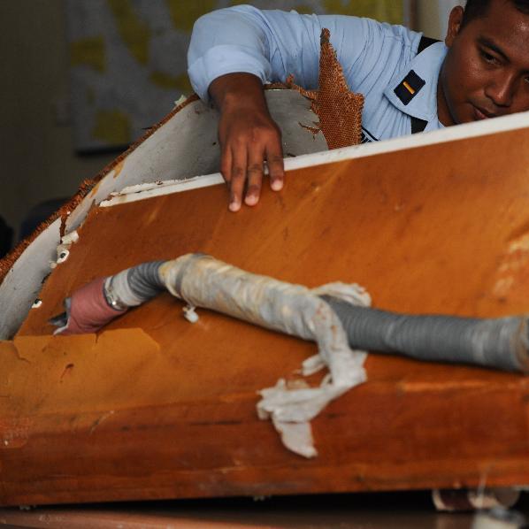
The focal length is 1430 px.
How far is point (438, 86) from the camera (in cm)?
249.4
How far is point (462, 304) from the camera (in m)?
1.57
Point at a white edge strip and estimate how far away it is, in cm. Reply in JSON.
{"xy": [410, 142], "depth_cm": 181.5}
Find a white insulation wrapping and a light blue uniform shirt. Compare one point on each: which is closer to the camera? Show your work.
White insulation wrapping: at (284, 319), depth ≈ 165.3 cm
Light blue uniform shirt: at (301, 53), depth ≈ 245.5 cm
Depths: 165.3 < 245.5
Closer to the camera: white insulation wrapping
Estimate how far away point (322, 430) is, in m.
1.57
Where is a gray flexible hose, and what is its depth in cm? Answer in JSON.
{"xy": [385, 328], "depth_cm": 155.7}
